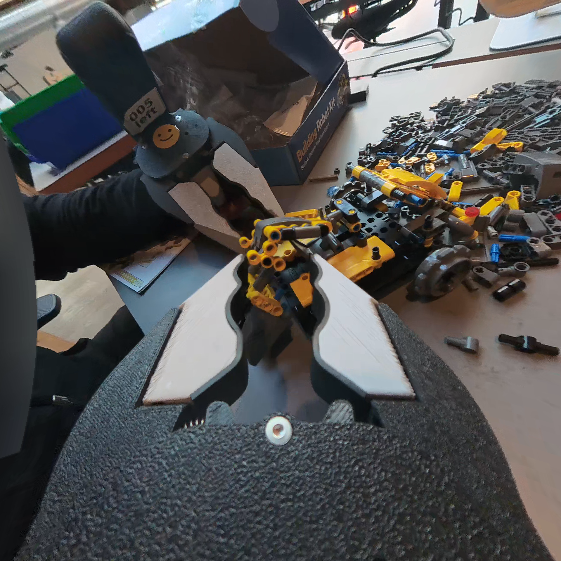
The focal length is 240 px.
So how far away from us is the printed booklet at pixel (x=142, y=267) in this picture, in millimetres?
Roughly 333 mm.
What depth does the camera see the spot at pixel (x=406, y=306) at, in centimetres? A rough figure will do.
17 cm or so.
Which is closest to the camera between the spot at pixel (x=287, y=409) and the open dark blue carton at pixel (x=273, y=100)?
The spot at pixel (x=287, y=409) is the nearer one.
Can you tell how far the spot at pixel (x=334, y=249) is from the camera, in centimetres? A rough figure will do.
17 cm from the camera.
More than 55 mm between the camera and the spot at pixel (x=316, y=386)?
Yes.
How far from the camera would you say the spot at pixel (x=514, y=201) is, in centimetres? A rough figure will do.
Close to 18 cm.
